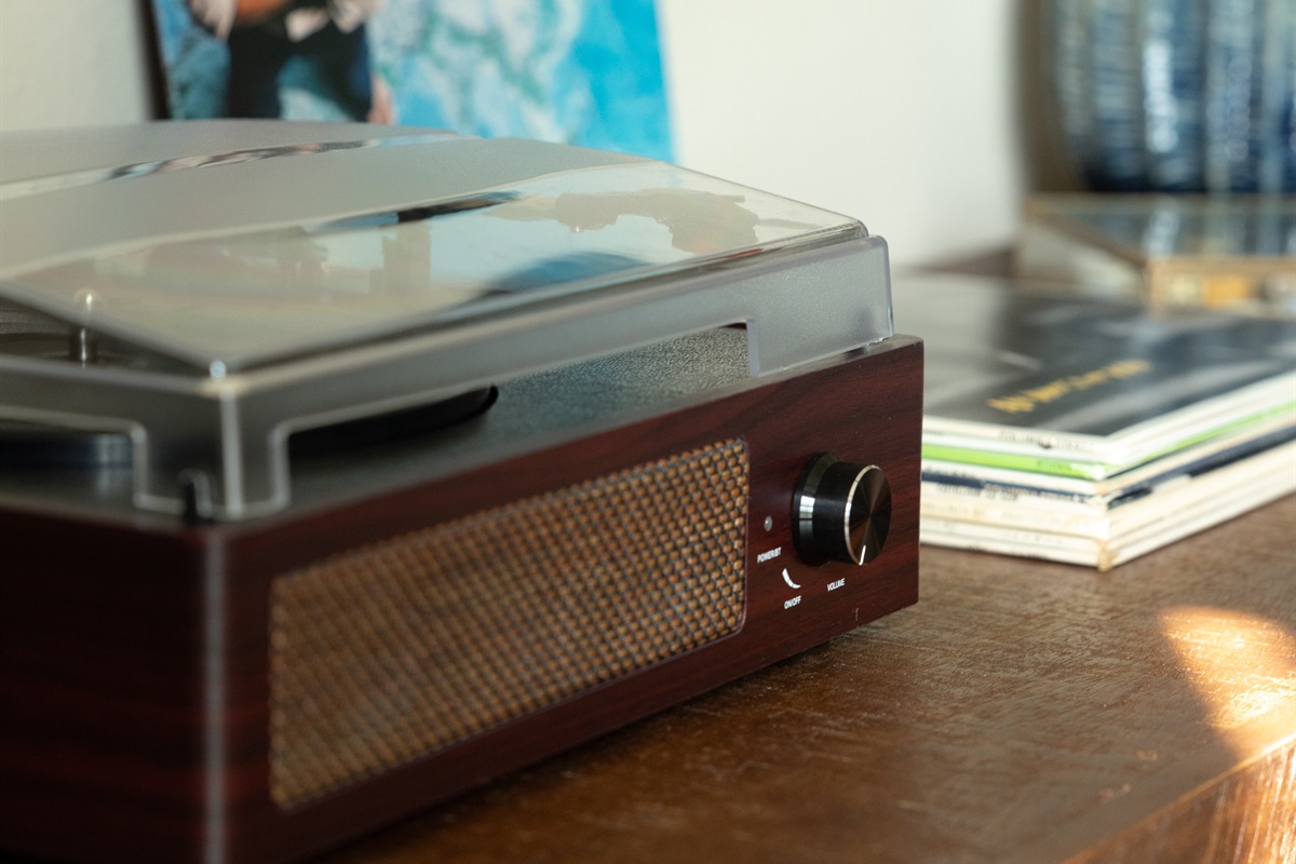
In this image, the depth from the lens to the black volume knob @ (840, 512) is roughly 724mm.
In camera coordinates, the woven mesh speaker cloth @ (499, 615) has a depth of 641mm.
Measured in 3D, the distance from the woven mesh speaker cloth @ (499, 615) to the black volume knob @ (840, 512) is 127mm.
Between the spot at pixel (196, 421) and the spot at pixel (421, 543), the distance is 68mm.
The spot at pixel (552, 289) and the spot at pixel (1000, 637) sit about 219mm from each other.
